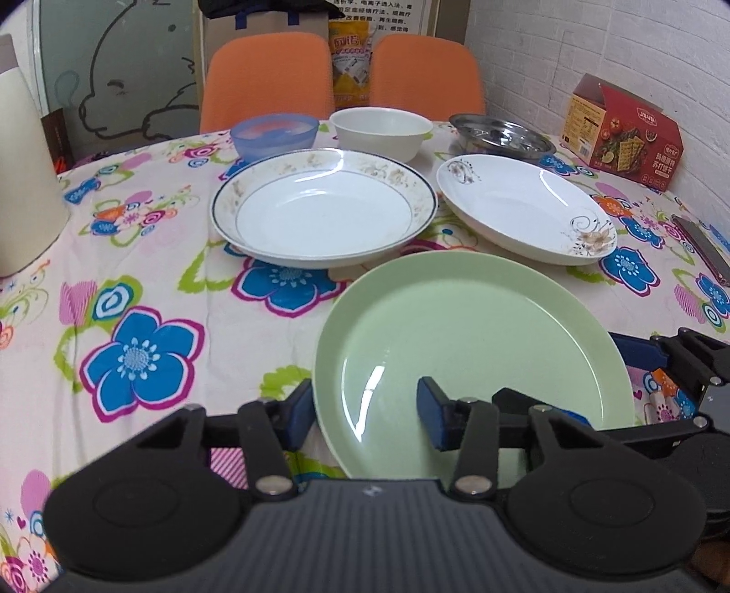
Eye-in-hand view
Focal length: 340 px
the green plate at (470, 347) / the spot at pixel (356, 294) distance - 7.2 cm
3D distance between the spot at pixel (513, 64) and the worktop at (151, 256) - 118.6 cm
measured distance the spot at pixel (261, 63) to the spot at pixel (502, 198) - 75.7 cm
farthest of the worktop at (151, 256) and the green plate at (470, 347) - the worktop
